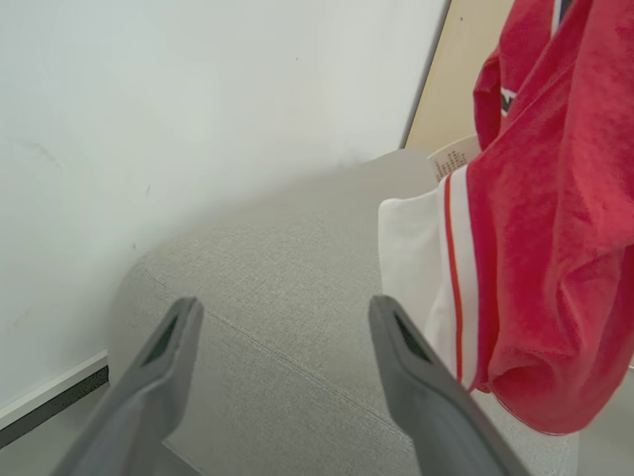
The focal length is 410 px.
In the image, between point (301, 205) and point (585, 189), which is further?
point (301, 205)

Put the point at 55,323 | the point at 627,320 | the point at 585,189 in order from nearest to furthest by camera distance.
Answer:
the point at 585,189, the point at 627,320, the point at 55,323

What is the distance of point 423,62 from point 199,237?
1.32 metres

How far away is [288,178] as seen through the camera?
3.355 ft

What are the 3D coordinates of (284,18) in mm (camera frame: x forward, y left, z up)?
(773, 61, 396)

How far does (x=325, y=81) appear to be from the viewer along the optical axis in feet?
3.27

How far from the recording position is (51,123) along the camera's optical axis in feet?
1.53

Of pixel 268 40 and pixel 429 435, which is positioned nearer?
pixel 429 435

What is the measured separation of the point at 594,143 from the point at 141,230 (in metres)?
0.63

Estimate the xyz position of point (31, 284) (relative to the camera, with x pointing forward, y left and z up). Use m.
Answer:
(0.508, 0.384, -0.061)

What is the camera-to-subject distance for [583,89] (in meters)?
0.16

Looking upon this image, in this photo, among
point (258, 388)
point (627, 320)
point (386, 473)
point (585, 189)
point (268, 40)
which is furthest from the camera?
point (268, 40)

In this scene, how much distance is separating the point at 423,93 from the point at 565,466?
1.42m

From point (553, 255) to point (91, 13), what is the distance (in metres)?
0.53

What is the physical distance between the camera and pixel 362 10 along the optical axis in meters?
1.02

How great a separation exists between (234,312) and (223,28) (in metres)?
0.46

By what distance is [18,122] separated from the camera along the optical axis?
1.415ft

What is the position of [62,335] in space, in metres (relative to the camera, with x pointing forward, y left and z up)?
(0.582, 0.392, -0.150)

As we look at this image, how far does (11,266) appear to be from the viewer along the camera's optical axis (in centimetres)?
47.5

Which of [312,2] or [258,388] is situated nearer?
[258,388]

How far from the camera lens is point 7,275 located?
0.47 meters

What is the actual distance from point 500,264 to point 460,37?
1.48 m

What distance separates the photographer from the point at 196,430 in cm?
45.7
